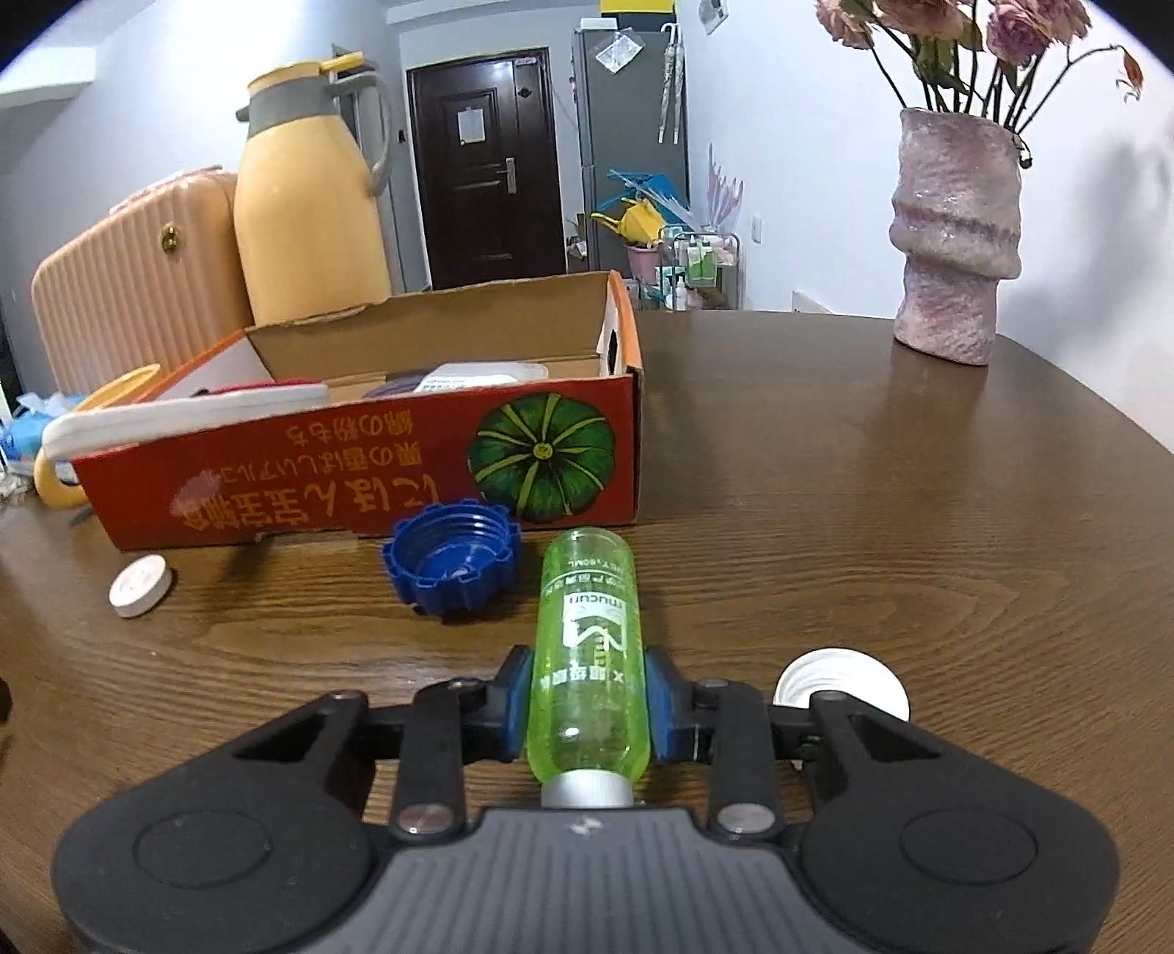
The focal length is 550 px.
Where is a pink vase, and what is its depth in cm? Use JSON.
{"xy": [954, 235], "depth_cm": 33.7}
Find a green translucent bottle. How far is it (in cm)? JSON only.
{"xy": [589, 654], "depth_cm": 12.6}
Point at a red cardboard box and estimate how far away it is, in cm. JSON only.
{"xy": [353, 485], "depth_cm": 22.0}
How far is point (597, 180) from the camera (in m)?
2.394
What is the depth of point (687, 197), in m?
2.407
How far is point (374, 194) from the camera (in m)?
0.391
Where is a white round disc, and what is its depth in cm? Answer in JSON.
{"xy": [141, 585], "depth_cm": 20.7}
